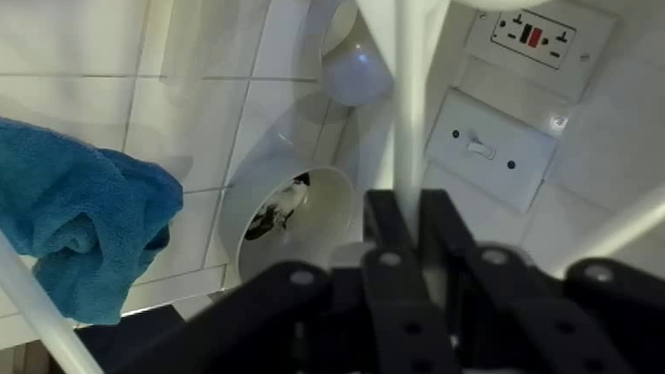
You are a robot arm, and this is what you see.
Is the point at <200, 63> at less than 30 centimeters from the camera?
no
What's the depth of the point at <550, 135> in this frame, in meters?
0.519 meters
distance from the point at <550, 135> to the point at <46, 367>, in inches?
72.9 inches
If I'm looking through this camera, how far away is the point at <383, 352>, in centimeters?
9.4 centimeters
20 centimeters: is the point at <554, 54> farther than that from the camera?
yes
